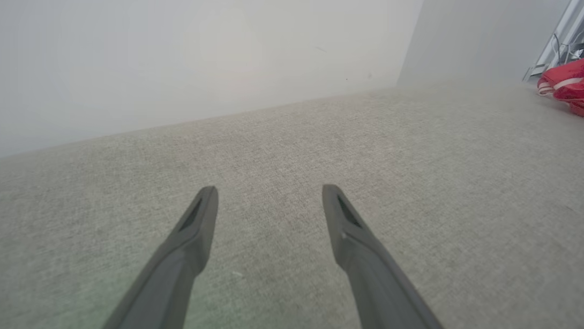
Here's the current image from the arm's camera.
[INFO] nearer to lens (the pale wall located at (173, 44) / pixel (362, 33)): The pale wall located at (173, 44).
[INFO] closer to camera (pixel (345, 86) vs pixel (2, 101)): Pixel (2, 101).
[INFO] camera range to pixel (272, 52): 0.391 m.
[INFO] Euclidean distance the pale wall located at (173, 44) to pixel (362, 33): 0.340 m.
[INFO] d(pixel (272, 52), pixel (2, 101)): 0.334 m.
[INFO] depth at pixel (16, 37): 0.217 m.
[INFO] distance pixel (16, 37) to pixel (345, 86): 0.485 m.
[INFO] measured depth of pixel (47, 43): 0.234 m.
